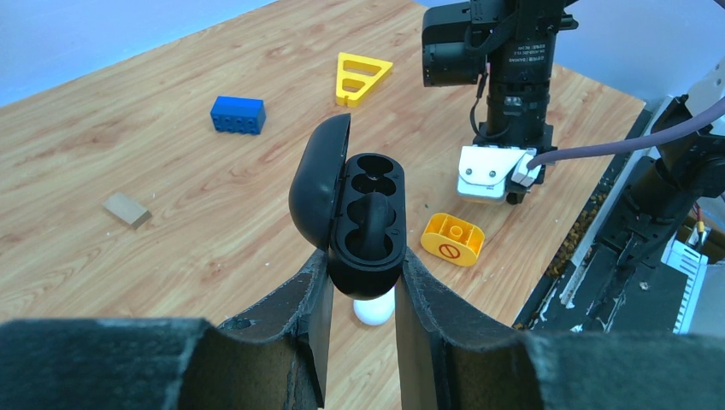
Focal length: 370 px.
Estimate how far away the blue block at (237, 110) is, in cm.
52.2
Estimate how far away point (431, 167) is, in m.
0.504
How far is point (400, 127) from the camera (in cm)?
55.0
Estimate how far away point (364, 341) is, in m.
0.356
